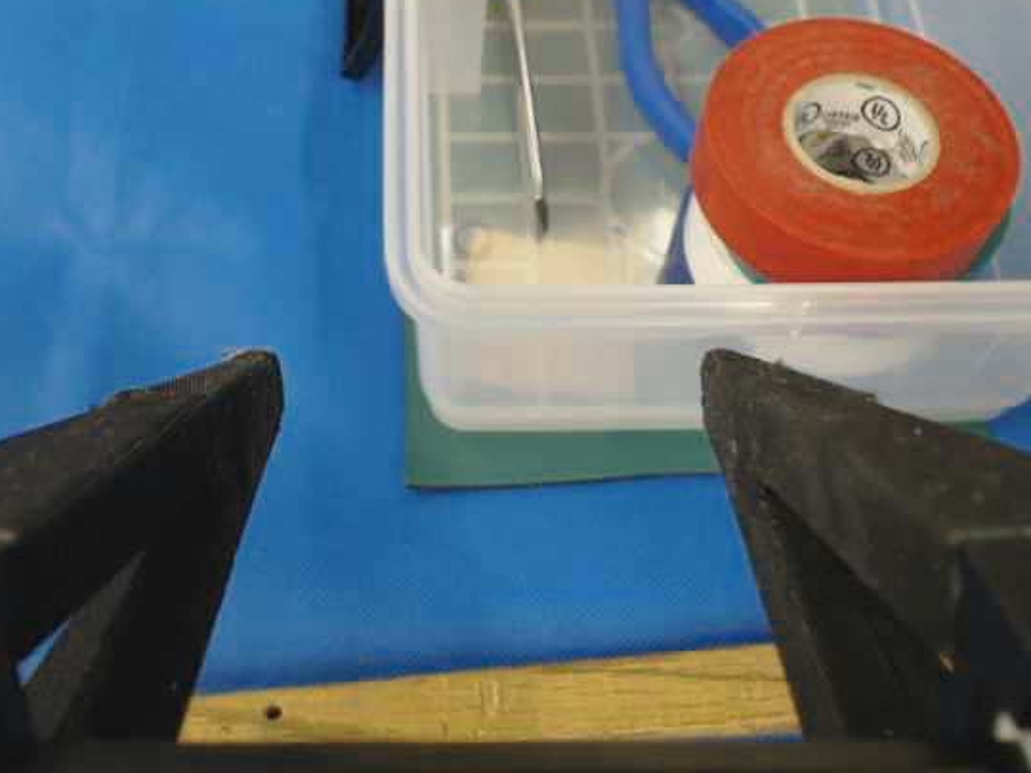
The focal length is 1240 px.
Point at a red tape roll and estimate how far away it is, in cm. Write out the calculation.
Location: (858, 157)
Edge pixels: (694, 150), (1018, 150)
Span in pixels = 1018 - 694 = 324 px
Actual span: about 7.5 cm
Depth = focal length * actual span / span in pixels = 1240 * 7.5 / 324 = 28.7 cm
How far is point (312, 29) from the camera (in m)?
0.42
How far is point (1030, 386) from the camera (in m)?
0.33
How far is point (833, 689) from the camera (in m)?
0.12
